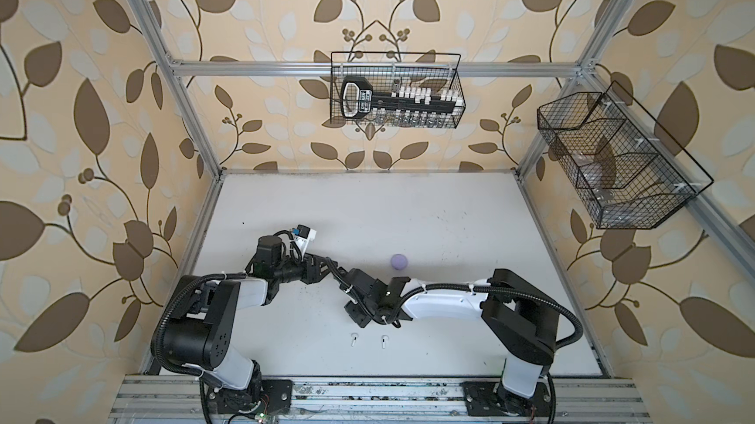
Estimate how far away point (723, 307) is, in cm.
59.0
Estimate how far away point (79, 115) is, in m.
0.641
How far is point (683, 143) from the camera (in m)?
0.652
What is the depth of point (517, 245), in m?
1.027
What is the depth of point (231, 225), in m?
1.087
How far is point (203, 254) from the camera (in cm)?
102.0
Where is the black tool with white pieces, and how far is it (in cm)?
(359, 98), 84.7 cm
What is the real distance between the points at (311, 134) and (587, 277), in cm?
96.0
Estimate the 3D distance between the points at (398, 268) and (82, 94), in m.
0.869
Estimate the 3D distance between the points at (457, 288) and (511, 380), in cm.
23.5
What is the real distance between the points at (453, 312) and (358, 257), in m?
0.481
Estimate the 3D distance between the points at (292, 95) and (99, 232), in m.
0.631
